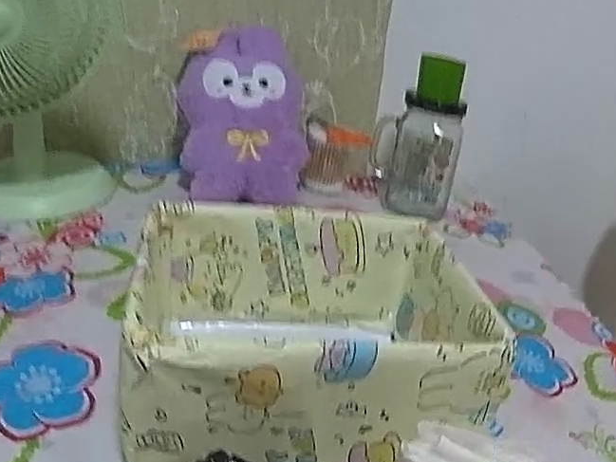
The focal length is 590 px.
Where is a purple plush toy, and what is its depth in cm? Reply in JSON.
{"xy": [243, 118], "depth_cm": 59.6}
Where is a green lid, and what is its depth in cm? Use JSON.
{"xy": [441, 79], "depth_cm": 56.8}
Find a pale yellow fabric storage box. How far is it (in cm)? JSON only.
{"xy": [315, 382], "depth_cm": 26.3}
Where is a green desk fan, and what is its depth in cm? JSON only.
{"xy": [5, 60], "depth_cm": 44.7}
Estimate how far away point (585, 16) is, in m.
0.64
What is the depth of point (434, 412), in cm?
28.1
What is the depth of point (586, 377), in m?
0.41
